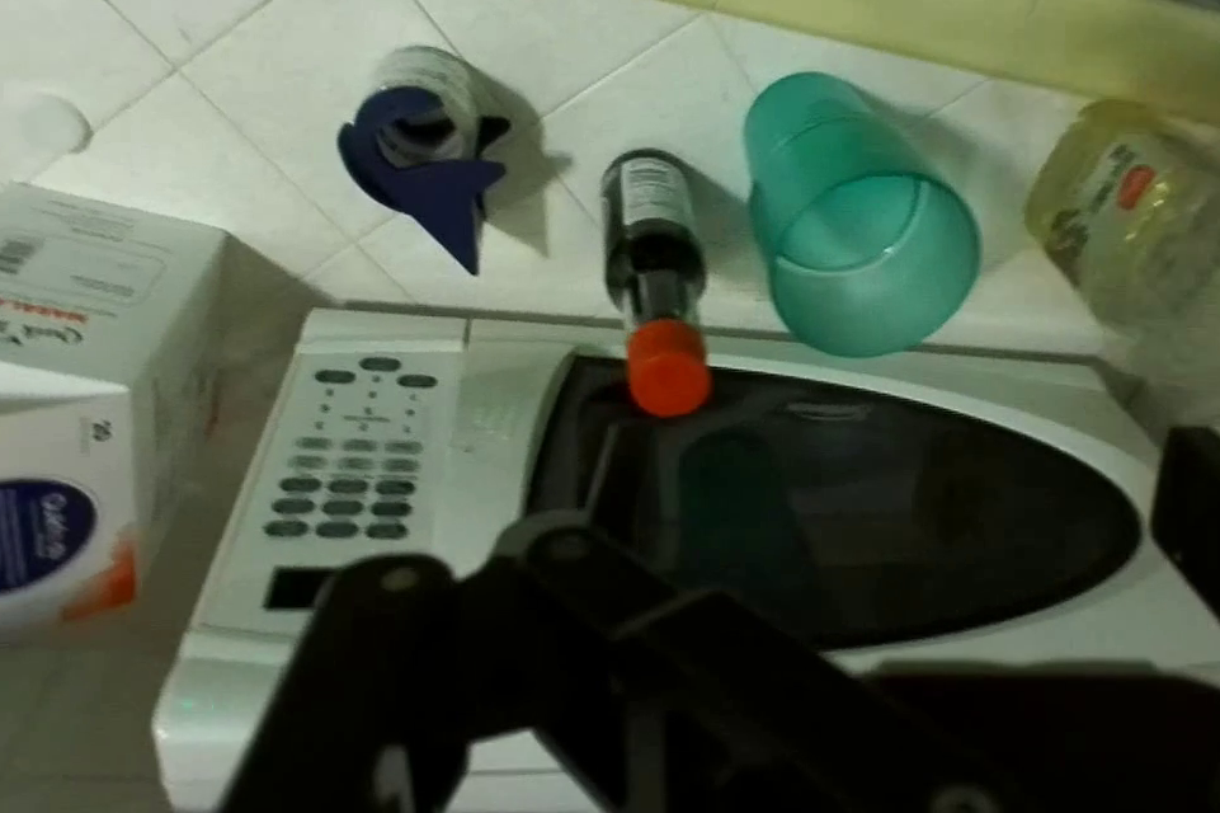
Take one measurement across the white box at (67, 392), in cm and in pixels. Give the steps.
Actual size ≈ 19.7 cm
Edges: (67, 194), (67, 618)
Size in the image = 618 − 194 = 424 px
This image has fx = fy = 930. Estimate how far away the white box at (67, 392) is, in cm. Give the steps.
Distance from the camera = focal length × actual size ÷ size in the image = 930 × 19.7 ÷ 424 = 43.2 cm
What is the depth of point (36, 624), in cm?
41.3
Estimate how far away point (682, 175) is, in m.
0.465
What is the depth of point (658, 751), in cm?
9.8
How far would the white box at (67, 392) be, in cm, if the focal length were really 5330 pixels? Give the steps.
Distance from the camera = focal length × actual size ÷ size in the image = 5330 × 19.7 ÷ 424 = 247.6 cm
